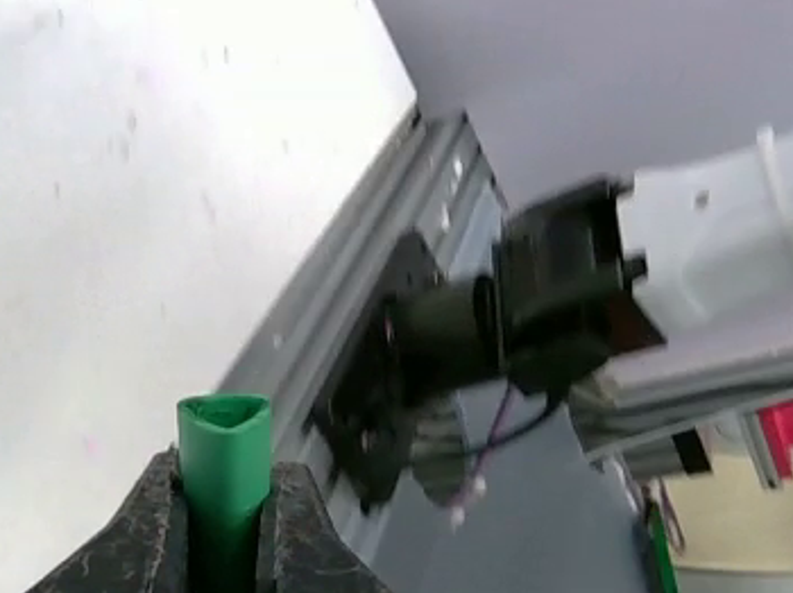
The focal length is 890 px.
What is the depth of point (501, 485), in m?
0.619
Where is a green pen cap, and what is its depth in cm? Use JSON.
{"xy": [225, 474], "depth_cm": 11.7}
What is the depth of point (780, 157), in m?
0.365
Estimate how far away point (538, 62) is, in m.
0.675
